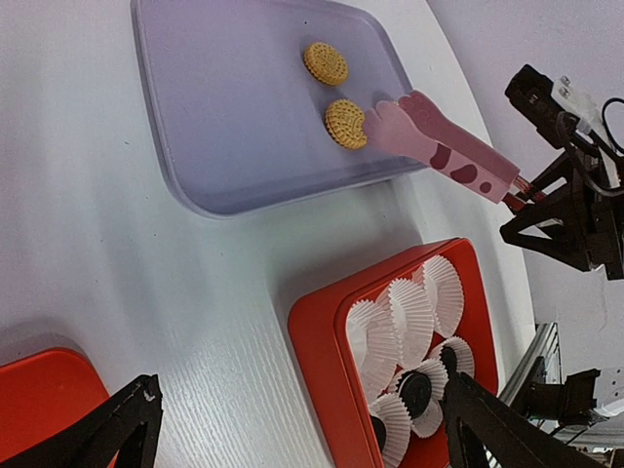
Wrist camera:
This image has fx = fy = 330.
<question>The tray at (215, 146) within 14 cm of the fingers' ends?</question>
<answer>no</answer>
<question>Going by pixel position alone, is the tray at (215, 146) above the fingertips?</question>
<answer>yes</answer>
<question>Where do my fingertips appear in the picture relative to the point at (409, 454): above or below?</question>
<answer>above</answer>
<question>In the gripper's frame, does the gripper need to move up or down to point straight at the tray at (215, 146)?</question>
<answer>up</answer>
